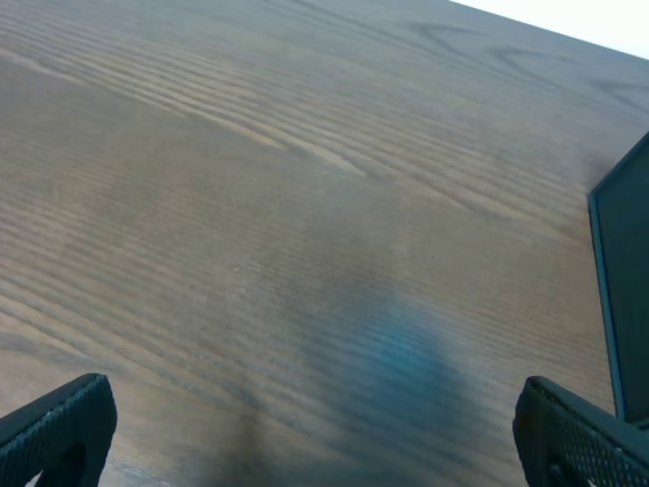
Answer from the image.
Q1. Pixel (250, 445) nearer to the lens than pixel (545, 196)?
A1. yes

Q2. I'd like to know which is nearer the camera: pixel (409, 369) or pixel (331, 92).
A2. pixel (409, 369)

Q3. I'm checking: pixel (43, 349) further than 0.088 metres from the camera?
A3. yes

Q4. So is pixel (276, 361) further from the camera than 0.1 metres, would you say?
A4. yes

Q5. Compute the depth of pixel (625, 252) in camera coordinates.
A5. 0.275 metres

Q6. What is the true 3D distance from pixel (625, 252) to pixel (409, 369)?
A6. 0.161 metres

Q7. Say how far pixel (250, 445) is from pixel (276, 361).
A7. 0.041 metres

